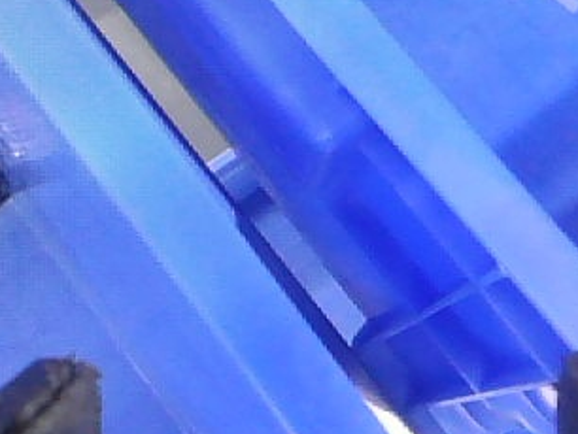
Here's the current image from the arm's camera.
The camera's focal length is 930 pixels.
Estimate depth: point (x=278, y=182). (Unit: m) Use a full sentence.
As far as I can tell, point (x=278, y=182) is 0.275 m from the camera.
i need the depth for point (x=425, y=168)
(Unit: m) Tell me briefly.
Point (x=425, y=168) has a depth from the camera of 0.199 m.
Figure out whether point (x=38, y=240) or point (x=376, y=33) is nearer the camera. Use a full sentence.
Looking at point (x=376, y=33) and point (x=38, y=240), what sits nearer the lens is point (x=376, y=33).
